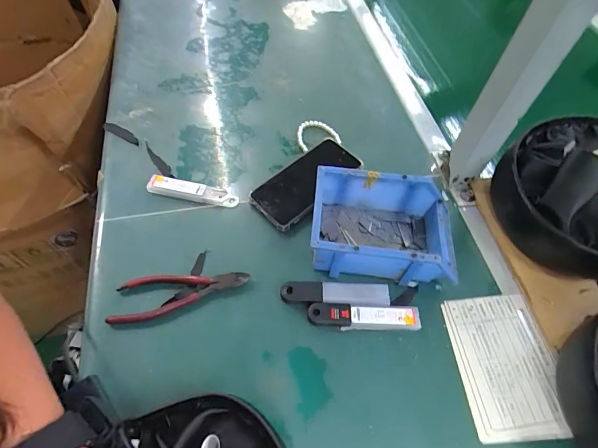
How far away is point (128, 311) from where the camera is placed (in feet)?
1.393

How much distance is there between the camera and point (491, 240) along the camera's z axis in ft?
1.667

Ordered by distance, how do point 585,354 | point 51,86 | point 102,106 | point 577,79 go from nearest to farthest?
point 585,354
point 51,86
point 102,106
point 577,79

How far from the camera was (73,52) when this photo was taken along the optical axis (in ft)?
2.043

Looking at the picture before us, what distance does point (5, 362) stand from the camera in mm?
232

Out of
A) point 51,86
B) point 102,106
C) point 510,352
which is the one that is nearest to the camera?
point 510,352

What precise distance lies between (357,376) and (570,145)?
413mm

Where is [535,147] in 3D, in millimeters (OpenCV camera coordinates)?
(318, -103, 495)

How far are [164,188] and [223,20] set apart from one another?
470mm

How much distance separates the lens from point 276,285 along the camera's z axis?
1.472 feet

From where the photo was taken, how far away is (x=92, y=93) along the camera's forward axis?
2.205ft

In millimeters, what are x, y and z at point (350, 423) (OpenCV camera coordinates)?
(53, 204, 376)

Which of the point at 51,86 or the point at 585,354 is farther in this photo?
the point at 51,86

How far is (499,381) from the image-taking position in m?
0.406

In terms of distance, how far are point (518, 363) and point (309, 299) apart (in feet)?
0.809

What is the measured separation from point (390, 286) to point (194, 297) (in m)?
0.241

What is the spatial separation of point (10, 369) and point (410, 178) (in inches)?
16.53

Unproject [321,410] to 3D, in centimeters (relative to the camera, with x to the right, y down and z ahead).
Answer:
(2.4, 19.4, 38.1)

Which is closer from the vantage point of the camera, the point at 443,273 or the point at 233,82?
the point at 443,273

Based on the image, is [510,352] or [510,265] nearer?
[510,352]

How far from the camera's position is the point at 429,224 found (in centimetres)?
48.8

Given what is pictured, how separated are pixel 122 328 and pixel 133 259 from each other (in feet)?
0.298

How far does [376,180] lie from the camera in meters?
0.467
